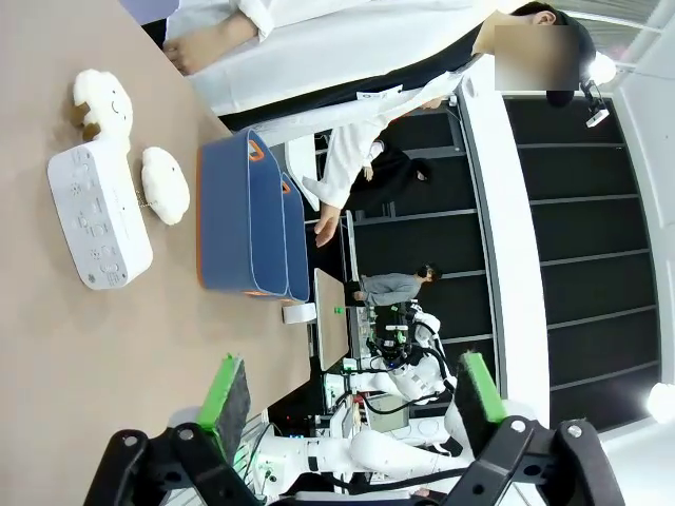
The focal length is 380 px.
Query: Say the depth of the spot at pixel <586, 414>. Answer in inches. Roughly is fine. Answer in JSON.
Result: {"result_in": 149}
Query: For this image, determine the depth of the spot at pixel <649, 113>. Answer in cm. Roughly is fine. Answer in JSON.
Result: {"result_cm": 347}
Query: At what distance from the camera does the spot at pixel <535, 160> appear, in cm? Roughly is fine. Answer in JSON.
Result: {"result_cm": 430}
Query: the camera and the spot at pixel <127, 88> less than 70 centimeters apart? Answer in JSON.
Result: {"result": true}
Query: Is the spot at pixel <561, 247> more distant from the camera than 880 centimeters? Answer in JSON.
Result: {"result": false}
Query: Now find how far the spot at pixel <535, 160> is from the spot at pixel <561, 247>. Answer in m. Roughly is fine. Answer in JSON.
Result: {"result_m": 1.14}
